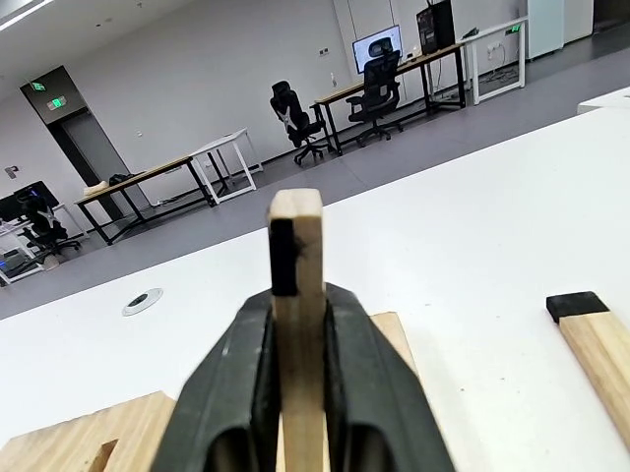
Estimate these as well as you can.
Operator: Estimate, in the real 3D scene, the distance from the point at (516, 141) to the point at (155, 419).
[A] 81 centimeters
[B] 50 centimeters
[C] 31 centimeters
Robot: [B] 50 centimeters
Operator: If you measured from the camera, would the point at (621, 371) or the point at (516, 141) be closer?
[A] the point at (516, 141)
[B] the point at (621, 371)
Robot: [B] the point at (621, 371)
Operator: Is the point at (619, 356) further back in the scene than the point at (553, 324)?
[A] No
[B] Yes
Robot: [A] No
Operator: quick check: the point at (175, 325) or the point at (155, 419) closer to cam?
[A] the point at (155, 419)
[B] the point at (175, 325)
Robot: [A] the point at (155, 419)
